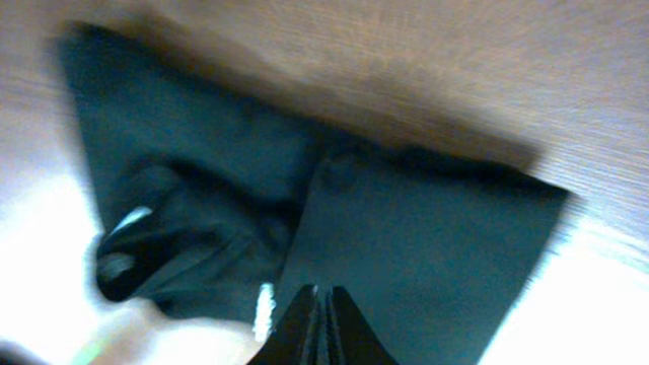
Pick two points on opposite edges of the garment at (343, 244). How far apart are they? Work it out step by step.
True span ≈ 29.9 cm
Opposite edges: (87, 157), (511, 302)
Apparent span = √((511 − 87)² + (302 − 157)²) = 448 px
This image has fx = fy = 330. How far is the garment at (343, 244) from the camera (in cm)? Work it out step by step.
Distance = focal length × true span / apparent span = 330 × 29.9 / 448 = 22.0 cm
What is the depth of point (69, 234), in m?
0.314
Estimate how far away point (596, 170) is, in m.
0.190
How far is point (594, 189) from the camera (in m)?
0.192
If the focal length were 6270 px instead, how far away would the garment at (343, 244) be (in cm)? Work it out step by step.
Distance = focal length × true span / apparent span = 6270 × 29.9 / 448 = 418.5 cm
